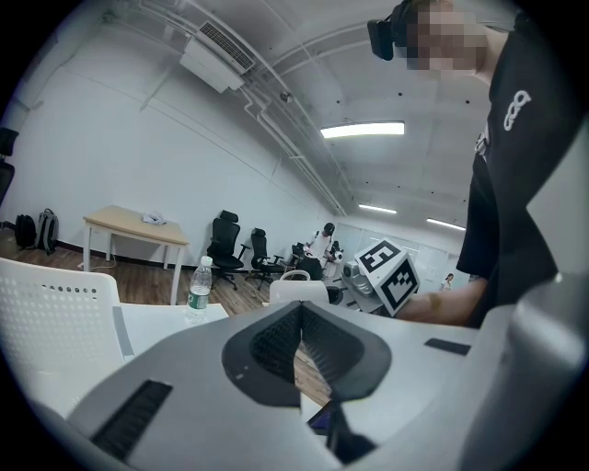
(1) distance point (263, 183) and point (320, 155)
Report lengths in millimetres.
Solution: about 1774 mm
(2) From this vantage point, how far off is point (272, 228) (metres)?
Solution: about 3.282 m
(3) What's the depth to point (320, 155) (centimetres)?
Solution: about 333.7 cm
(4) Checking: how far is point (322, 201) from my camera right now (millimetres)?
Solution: about 4734 mm
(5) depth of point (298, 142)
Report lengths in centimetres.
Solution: about 294.5 cm
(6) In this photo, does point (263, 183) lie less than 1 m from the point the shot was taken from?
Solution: no
